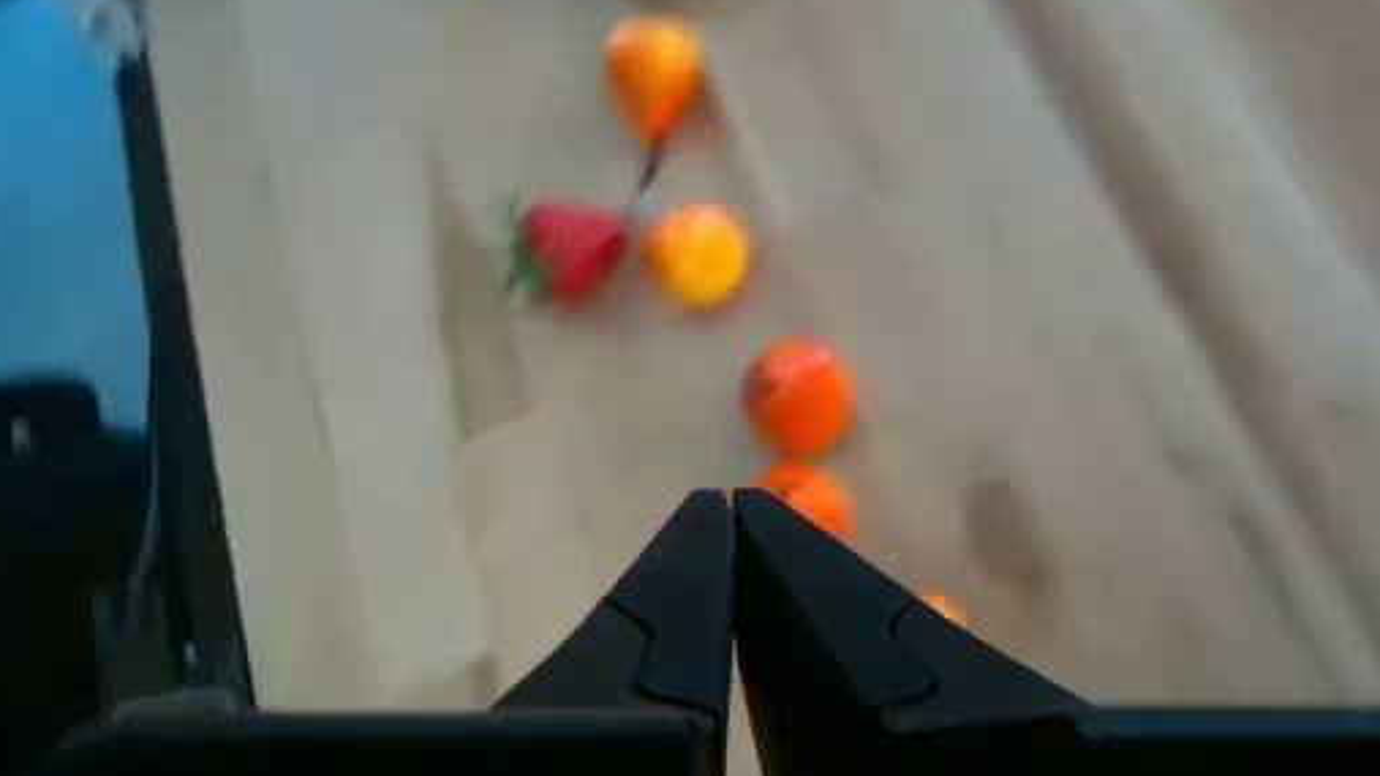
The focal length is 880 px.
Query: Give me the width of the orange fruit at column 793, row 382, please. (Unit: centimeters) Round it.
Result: 3 cm
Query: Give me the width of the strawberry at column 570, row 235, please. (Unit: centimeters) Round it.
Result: 3 cm
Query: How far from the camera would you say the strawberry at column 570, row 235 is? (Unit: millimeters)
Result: 275 mm
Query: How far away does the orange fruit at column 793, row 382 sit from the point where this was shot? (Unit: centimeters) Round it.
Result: 24 cm
